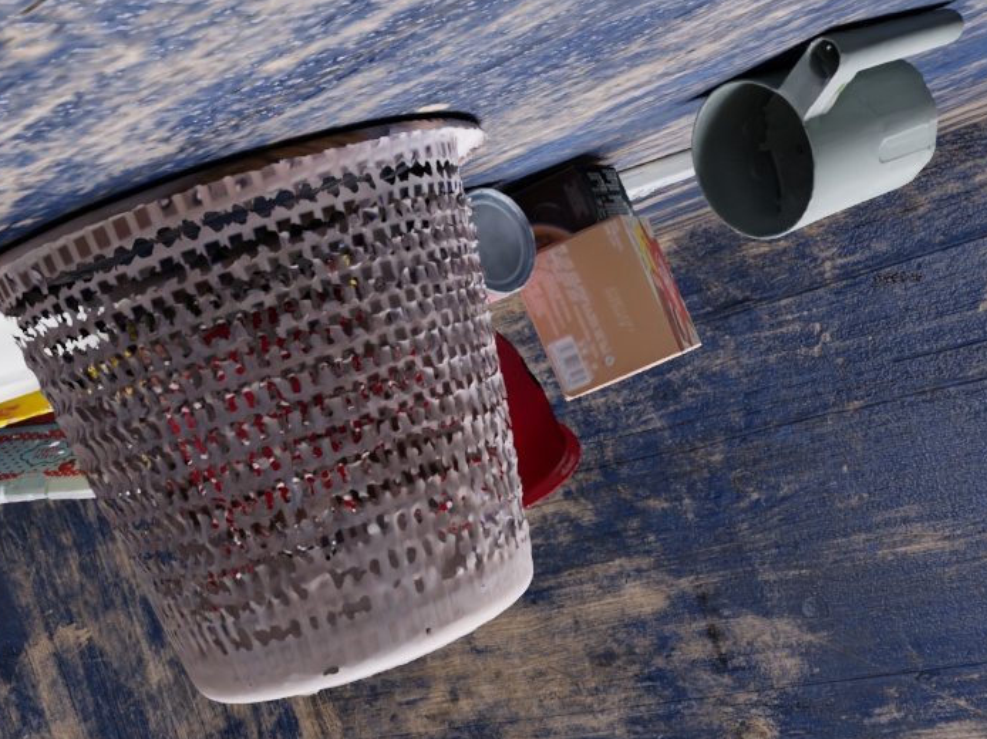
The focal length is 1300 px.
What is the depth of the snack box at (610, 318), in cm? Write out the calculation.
Opposite edges: (573, 233), (635, 374)
True size across the line of sight: about 9.7 cm
Size in pixels = sqrt((635 - 573)^2 + (374 - 233)^2) = 154 px
Depth = focal length * true size / size in pixels = 1300 * 9.7 / 154 = 81.9 cm
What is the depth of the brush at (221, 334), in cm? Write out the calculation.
Opposite edges: (108, 363), (335, 330)
True size across the line of sight: about 14.7 cm
Size in pixels = sqrt((335 - 108)^2 + (363 - 330)^2) = 229 px
Depth = focal length * true size / size in pixels = 1300 * 14.7 / 229 = 83.4 cm
